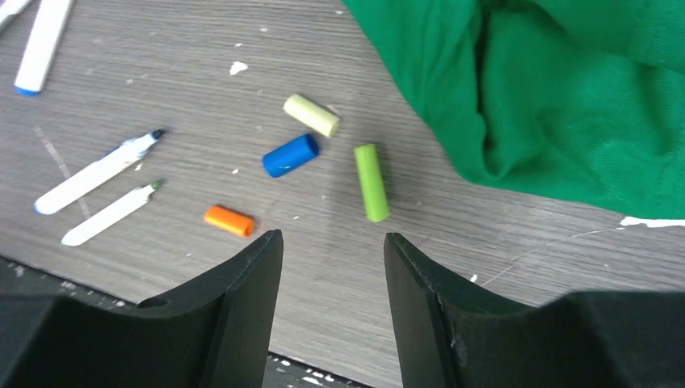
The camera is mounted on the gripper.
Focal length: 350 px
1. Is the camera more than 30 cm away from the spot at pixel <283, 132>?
No
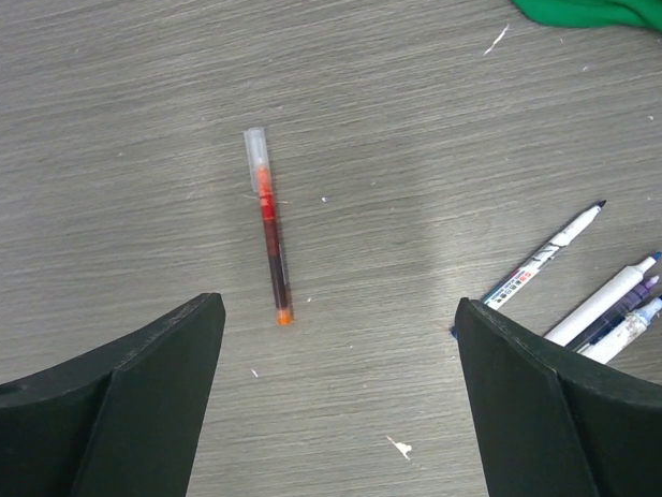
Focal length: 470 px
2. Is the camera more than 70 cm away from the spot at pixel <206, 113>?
No
